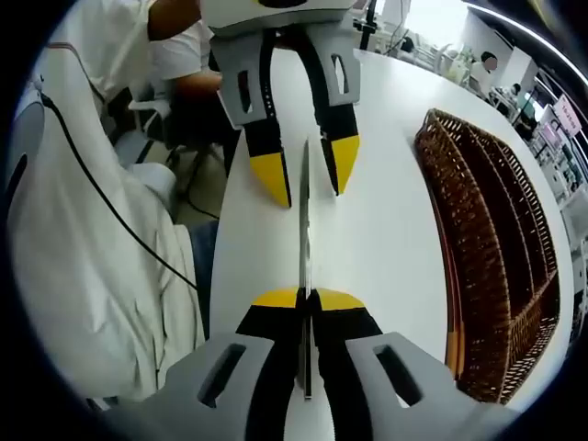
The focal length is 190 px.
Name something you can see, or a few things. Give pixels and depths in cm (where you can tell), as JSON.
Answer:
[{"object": "tray", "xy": [496, 247]}, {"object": "white tabletop", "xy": [387, 211], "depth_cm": 16.1}, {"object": "black cable", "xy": [119, 220]}]

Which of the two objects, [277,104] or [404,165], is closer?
[404,165]

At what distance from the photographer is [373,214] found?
0.158m

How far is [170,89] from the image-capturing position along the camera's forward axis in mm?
450

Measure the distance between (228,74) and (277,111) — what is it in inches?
5.35

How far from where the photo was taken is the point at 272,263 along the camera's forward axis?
13.0cm

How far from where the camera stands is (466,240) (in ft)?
0.417

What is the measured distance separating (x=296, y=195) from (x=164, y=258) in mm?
236

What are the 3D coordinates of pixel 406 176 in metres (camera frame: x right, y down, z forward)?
(0.108, -0.030, 0.185)

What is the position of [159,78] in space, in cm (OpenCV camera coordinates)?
(-48.0, -41.9, 40.6)

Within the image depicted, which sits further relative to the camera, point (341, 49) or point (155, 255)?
point (155, 255)

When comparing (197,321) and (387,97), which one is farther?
(387,97)

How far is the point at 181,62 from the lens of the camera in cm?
37.5

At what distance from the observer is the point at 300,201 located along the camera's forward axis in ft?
0.519

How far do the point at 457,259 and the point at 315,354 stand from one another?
0.145 metres

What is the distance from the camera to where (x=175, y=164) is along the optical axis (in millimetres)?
1049

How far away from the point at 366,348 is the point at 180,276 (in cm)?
24.3

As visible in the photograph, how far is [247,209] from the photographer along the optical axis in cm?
15.0
